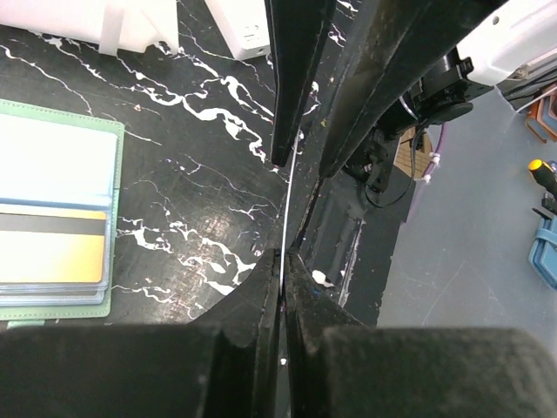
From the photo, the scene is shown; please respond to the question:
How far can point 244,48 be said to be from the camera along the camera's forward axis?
386 millimetres

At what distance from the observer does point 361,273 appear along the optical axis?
41.6cm

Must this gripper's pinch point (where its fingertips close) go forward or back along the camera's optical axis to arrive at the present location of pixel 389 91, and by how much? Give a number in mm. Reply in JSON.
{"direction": "back", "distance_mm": 37}

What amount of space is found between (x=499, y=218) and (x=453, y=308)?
0.186 m

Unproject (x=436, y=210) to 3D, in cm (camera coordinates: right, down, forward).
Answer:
(21.3, 0.2, 50.1)

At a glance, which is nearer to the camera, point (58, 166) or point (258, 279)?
point (258, 279)

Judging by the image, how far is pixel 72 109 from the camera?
31.3cm

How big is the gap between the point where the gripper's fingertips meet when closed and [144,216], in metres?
0.207

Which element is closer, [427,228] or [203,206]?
[203,206]

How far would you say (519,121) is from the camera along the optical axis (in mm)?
662

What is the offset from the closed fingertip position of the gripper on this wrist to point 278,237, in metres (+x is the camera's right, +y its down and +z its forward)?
(-0.001, 0.009, 0.230)

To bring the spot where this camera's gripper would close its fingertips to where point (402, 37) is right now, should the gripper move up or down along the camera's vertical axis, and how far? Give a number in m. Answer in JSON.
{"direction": "up", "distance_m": 0.064}

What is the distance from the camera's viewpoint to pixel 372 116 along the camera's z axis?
0.120 meters

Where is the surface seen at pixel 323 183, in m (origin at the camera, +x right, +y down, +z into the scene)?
(0.051, -0.029, 0.424)

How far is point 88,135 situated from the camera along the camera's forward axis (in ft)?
0.995

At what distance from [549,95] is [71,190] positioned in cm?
73.3

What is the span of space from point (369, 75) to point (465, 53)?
287mm

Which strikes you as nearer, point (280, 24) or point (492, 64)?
point (280, 24)

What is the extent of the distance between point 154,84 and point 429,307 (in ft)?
1.299

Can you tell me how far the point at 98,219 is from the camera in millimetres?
290

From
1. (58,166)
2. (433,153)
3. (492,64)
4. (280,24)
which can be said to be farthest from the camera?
(433,153)

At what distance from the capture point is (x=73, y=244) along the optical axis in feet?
0.908

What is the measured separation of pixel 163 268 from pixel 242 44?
235mm

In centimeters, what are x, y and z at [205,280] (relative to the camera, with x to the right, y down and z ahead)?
(-6.4, 6.3, 33.3)

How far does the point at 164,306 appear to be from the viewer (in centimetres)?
31.3

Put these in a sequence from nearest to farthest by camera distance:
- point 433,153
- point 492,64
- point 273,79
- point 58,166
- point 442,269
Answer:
point 58,166
point 492,64
point 273,79
point 442,269
point 433,153

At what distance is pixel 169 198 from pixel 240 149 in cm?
8.9
